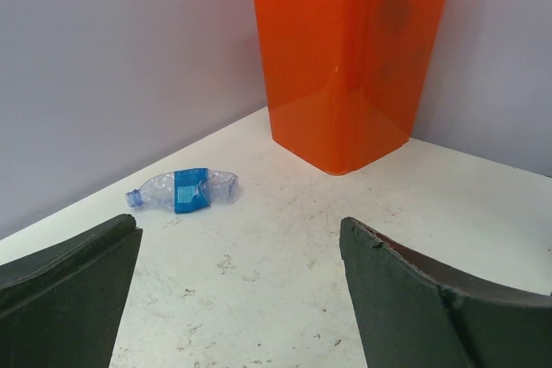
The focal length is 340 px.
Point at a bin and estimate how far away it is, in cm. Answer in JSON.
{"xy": [347, 38], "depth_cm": 50.2}
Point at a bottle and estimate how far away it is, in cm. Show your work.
Position in the image: (184, 190)
Edges: (126, 200), (237, 183)
Apparent size = √((237 − 126)² + (200 − 183)²) = 112 px
Physical size ≈ 20.4 cm
Depth = focal length × physical size ÷ apparent size = 340 × 20.4 ÷ 112 = 61.9 cm
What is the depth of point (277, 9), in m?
0.588
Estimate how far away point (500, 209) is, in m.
0.553
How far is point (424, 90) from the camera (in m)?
0.737
